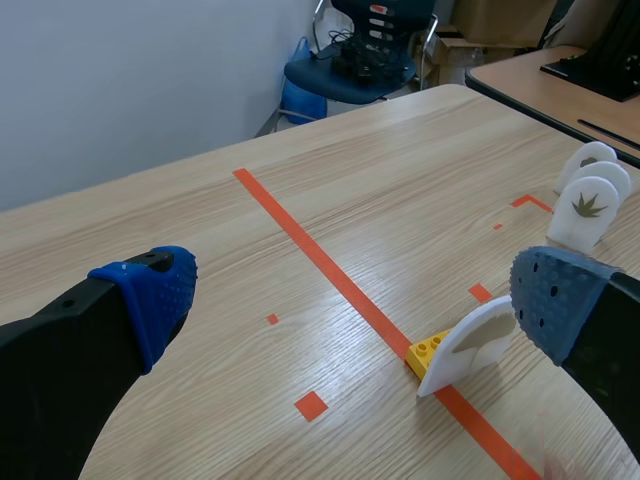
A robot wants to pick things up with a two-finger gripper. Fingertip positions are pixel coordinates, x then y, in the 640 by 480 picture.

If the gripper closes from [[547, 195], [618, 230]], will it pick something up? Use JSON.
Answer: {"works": false, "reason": "misses"}

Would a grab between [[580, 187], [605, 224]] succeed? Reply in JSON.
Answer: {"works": true}

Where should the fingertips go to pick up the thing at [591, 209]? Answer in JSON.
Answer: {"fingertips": [[553, 187], [624, 220]]}

